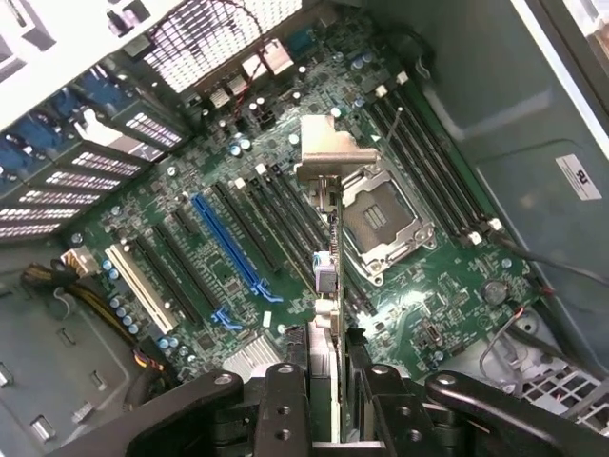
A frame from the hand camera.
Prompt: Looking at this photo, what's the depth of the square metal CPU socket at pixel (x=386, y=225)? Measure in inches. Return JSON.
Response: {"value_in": 12.5}

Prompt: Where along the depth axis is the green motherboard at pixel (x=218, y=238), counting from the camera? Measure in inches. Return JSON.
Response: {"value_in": 12.2}

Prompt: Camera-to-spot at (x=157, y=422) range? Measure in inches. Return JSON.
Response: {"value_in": 3.2}

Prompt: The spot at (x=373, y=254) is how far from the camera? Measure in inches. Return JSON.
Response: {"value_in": 12.5}

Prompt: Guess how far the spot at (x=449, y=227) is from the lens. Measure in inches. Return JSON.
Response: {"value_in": 12.5}

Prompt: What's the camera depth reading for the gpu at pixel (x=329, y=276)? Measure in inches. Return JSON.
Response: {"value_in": 5.7}

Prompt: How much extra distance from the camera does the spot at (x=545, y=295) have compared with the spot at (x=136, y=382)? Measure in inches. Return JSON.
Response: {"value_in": 2.4}

